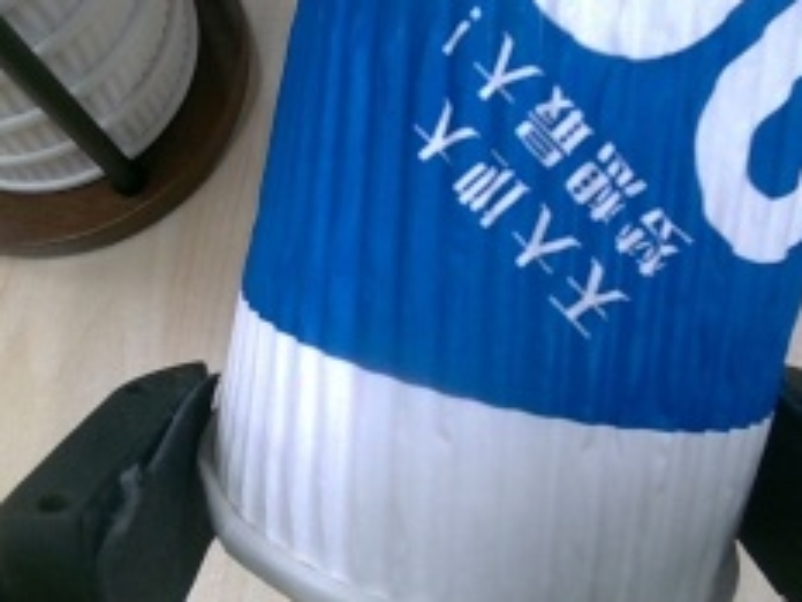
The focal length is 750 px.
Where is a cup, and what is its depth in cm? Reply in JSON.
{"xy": [561, 122], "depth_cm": 5.4}
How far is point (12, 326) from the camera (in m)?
0.191
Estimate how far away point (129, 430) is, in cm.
7.8
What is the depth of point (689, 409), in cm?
6.0
